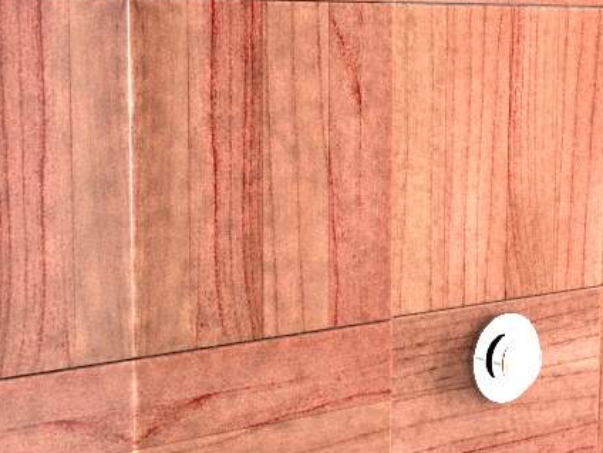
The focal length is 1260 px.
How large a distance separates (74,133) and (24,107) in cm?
5

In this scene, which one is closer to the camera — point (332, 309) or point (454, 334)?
point (454, 334)

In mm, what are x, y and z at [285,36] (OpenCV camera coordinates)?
(-12, -134, 890)

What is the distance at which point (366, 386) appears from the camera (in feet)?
2.78

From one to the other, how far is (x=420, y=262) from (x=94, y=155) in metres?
0.39

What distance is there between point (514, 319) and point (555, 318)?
32 millimetres

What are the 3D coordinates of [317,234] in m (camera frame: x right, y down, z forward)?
(0.01, 0.01, 0.88)

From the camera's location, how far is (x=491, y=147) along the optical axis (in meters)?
0.73

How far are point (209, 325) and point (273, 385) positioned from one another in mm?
96

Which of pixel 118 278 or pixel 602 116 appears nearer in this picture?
pixel 602 116

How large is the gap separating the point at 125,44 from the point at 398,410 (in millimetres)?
433

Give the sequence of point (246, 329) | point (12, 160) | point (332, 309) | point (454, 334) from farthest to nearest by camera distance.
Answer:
point (12, 160) > point (246, 329) > point (332, 309) > point (454, 334)

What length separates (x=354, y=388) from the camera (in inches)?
33.7

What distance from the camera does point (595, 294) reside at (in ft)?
2.22

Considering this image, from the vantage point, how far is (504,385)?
2.43 feet

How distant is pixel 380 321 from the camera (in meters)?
0.83

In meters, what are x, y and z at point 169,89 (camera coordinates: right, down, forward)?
(-0.11, -0.11, 1.03)

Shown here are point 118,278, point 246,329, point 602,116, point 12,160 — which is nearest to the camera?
point 602,116

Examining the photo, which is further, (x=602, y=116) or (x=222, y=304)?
(x=222, y=304)

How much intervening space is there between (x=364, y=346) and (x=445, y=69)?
0.20 meters

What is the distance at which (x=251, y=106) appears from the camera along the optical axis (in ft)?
3.06

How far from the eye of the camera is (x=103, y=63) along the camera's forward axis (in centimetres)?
107

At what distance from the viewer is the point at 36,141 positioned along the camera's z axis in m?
1.04
